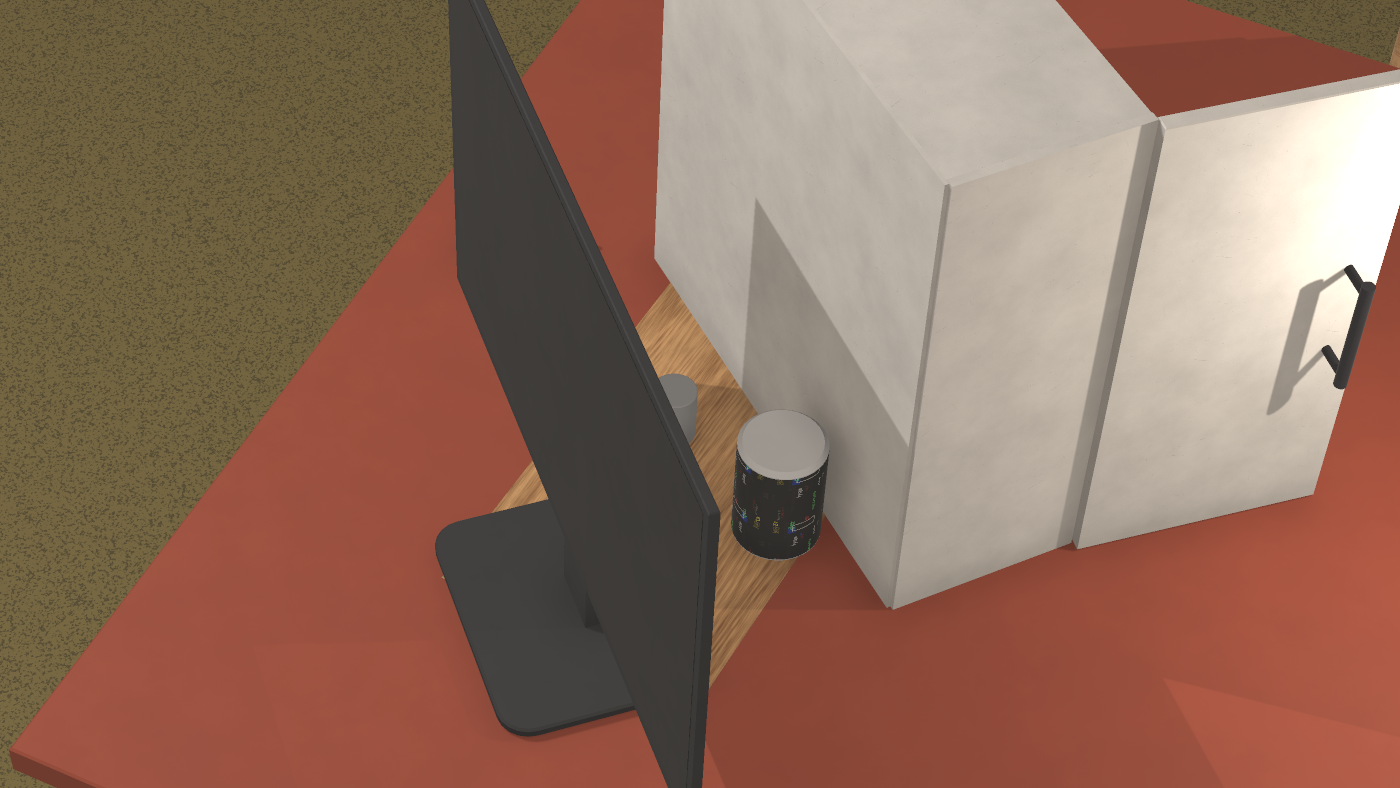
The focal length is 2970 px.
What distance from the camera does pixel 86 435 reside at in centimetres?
356.8

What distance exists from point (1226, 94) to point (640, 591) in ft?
3.307

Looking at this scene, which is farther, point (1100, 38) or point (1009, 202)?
point (1100, 38)

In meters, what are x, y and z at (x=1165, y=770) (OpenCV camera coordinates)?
(0.361, 0.292, 2.298)

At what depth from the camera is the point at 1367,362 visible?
2.597 metres

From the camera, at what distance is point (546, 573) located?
2392 mm

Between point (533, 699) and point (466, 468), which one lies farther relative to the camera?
point (466, 468)

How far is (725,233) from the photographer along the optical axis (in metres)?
2.465

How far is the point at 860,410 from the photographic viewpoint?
7.592ft

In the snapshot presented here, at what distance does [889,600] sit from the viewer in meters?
2.389

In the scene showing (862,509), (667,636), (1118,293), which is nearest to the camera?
(667,636)

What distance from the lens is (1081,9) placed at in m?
2.900

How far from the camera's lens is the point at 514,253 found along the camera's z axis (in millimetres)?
2239

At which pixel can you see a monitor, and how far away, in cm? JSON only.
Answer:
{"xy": [578, 450], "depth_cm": 218.0}

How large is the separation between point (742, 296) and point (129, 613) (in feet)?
1.850

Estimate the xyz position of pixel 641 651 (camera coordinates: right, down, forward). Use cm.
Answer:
(-4.2, 18.5, 213.1)

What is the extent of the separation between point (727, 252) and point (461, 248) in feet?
0.729

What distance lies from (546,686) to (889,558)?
29.0cm
